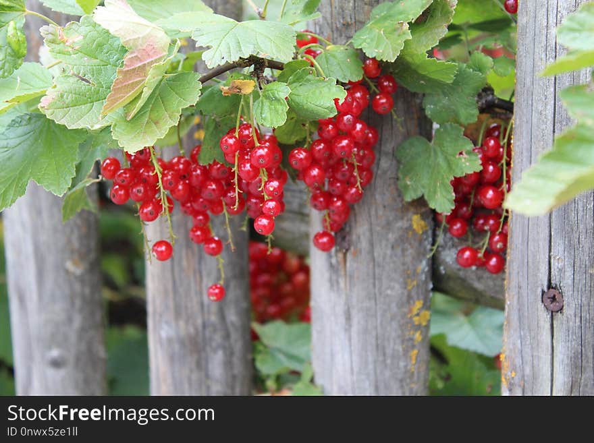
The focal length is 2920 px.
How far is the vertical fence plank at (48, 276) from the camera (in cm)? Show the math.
Edges: (33, 182), (50, 396)
Physical size ≈ 10.8 cm
Apparent size = √((50 - 33)² + (396 - 182)²) = 215 px
Distance from the camera = focal length × physical size / apparent size = 2920 × 10.8 / 215 = 146.7 cm
